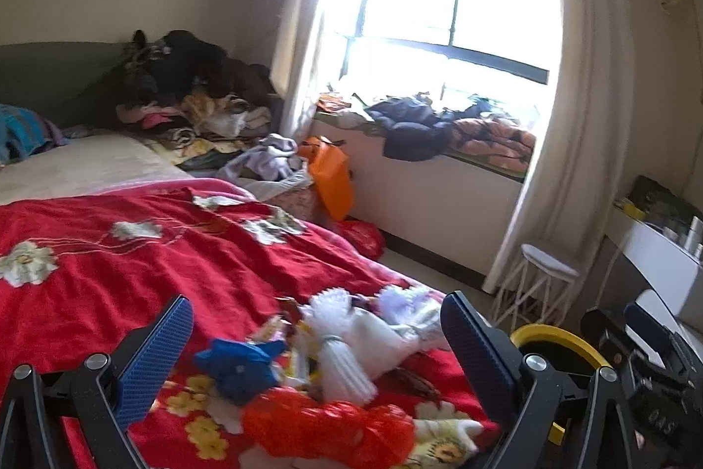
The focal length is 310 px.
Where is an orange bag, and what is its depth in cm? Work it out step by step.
Position in the image: (332, 178)
Edge pixels: (315, 136), (348, 214)
Span in the image = sqrt((348 - 315)**2 + (214 - 136)**2) = 85 px
Actual span ~ 49.9 cm
Depth = focal length * actual span / span in the image = 310 * 49.9 / 85 = 182.0 cm
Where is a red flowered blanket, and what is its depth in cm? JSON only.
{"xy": [66, 287], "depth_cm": 31.5}
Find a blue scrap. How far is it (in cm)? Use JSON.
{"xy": [239, 363], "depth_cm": 25.4}
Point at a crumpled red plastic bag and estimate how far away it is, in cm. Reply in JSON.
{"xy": [328, 433], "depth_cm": 19.0}
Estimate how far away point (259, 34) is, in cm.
226.1
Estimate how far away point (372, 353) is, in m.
0.27
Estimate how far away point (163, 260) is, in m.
0.42
